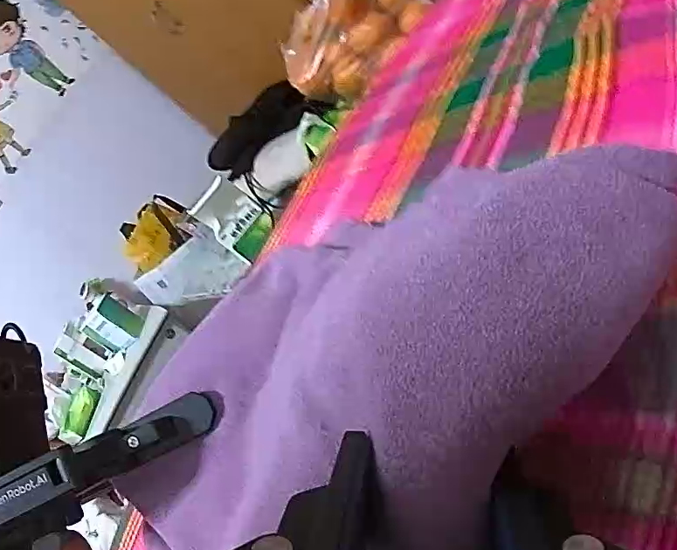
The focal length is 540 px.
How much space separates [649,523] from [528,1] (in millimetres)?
416

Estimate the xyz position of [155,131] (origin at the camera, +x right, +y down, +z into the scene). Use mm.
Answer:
(-627, -482, 1693)

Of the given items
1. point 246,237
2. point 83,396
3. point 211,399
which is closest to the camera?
point 211,399

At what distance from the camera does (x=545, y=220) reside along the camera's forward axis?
0.12 meters

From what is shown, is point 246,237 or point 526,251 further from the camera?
point 246,237

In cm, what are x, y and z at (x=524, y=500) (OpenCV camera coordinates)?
(3.4, 4.2, 8.9)

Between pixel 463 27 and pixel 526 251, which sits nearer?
pixel 526 251

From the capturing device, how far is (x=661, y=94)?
0.663 feet

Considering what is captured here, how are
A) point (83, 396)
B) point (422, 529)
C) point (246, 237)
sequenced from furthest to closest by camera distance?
point (83, 396) → point (246, 237) → point (422, 529)

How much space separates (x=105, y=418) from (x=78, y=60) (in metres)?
1.16

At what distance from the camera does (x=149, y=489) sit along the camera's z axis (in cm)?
21.3

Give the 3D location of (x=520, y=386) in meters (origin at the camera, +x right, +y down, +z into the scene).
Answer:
(0.038, 0.024, 0.108)

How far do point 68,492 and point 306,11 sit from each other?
36.85 inches

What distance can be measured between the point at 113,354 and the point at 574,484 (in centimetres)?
133.5

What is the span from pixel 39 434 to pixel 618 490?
293 mm

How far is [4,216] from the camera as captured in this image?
1413 millimetres

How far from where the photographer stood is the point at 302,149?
0.94 m

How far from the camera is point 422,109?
396 mm

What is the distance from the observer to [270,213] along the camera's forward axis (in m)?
0.89

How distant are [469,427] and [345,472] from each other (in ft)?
0.09

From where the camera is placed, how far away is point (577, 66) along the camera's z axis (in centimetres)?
26.8

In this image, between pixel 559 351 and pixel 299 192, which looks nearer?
pixel 559 351

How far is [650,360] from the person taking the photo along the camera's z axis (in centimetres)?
14.0
